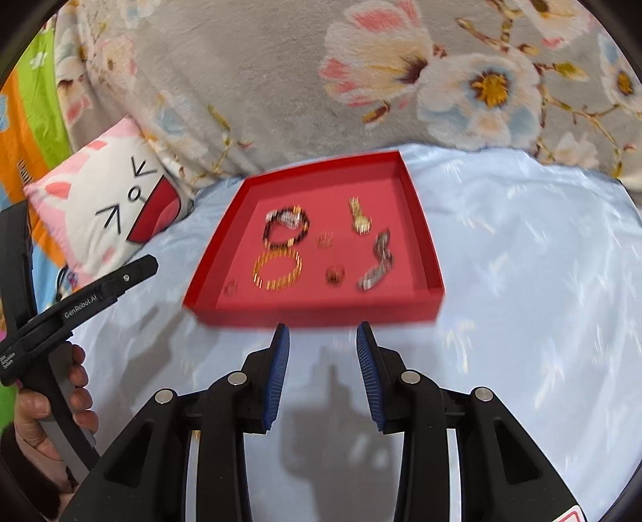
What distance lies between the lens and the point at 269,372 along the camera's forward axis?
0.083 m

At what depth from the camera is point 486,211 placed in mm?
262

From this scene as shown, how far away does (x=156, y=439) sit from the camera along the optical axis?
0.147 ft

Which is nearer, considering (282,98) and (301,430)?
(301,430)

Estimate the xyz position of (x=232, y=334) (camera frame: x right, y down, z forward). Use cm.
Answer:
(-9.5, 6.8, 24.3)

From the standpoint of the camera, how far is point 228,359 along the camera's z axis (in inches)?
8.74

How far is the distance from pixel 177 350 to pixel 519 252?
0.403 m

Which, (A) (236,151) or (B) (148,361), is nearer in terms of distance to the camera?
(B) (148,361)

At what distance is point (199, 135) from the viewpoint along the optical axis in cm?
42.7

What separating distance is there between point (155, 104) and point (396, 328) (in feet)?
2.024

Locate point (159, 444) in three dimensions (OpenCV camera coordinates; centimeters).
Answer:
(-4.4, 4.7, 4.3)

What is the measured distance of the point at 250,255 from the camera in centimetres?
31.8

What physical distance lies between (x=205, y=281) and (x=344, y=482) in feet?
0.803

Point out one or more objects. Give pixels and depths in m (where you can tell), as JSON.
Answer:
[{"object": "red tray", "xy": [321, 311], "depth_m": 0.198}, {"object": "gold watch", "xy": [360, 215], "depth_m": 0.305}, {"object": "black bead bracelet", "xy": [286, 233]}, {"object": "gold bangle", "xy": [278, 267]}, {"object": "silver watch", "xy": [386, 264], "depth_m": 0.248}]

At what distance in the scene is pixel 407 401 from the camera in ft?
0.227

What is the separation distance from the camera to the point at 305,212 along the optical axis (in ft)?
1.144

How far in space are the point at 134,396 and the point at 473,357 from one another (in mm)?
355

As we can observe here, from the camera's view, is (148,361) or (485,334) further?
(148,361)
